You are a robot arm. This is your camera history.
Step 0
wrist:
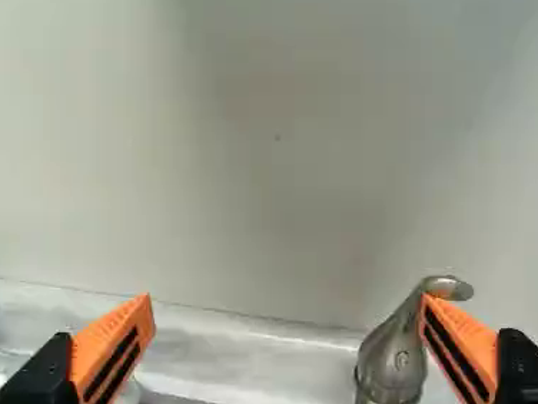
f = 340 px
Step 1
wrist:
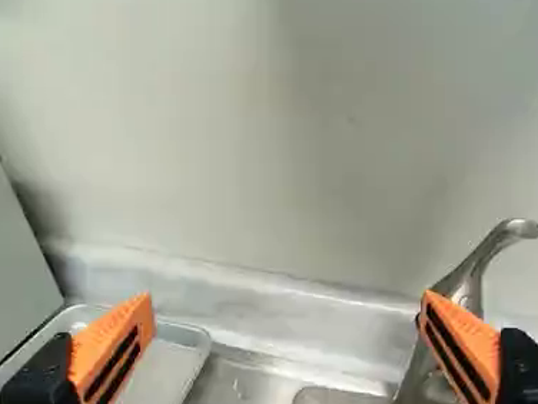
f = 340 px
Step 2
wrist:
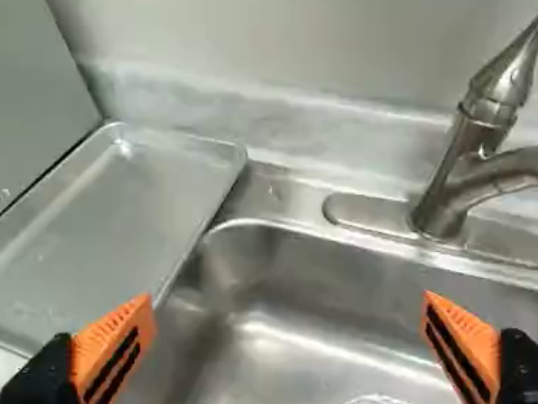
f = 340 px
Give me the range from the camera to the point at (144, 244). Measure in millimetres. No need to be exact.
393
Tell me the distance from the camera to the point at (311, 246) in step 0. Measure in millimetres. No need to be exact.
318
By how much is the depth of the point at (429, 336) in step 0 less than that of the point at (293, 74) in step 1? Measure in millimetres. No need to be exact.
158
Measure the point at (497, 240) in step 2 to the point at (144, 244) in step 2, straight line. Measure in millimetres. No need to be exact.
398
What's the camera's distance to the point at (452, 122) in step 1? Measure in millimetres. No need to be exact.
297
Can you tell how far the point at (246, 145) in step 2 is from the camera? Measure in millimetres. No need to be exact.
495
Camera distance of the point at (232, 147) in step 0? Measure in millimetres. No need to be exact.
295
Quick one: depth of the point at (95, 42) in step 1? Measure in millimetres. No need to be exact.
368
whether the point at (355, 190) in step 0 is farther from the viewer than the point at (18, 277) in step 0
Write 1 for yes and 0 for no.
0
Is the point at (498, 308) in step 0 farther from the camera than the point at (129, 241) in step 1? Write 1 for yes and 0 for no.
0
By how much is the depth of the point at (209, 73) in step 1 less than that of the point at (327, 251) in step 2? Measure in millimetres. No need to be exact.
53
